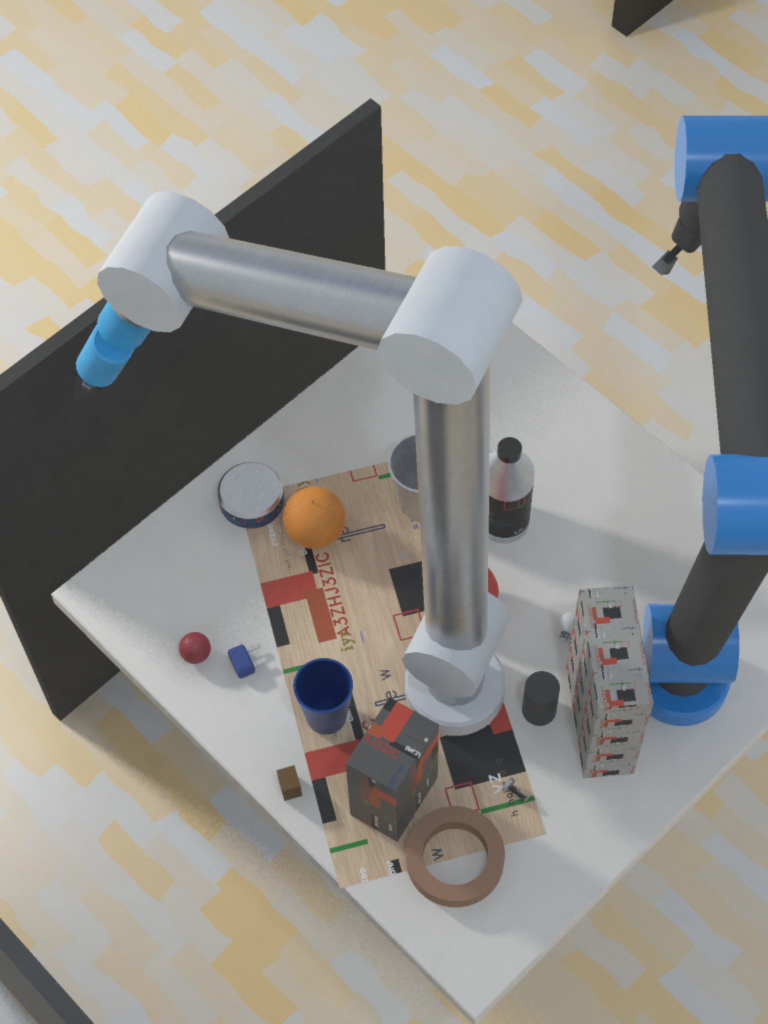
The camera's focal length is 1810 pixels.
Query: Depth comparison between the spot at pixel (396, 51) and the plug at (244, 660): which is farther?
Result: spot at pixel (396, 51)
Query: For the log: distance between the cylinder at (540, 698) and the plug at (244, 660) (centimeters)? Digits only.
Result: 37
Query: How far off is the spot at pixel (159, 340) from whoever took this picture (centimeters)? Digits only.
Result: 239
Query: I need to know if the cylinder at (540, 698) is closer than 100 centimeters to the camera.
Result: No.
